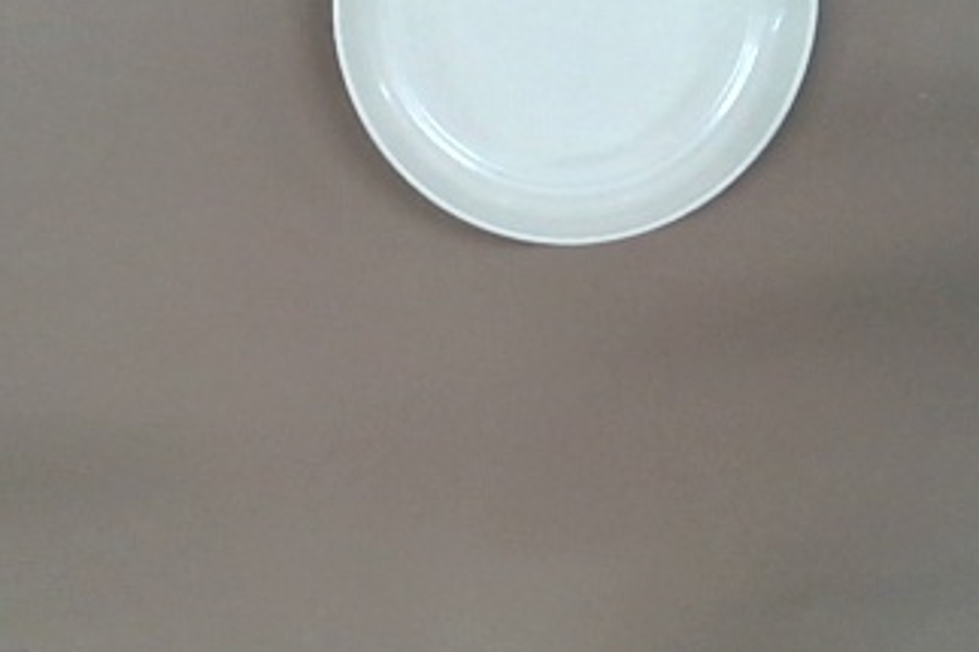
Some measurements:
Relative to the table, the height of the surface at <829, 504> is 0 cm.
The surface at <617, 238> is 2 cm above the table.
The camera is 51 cm above the table.
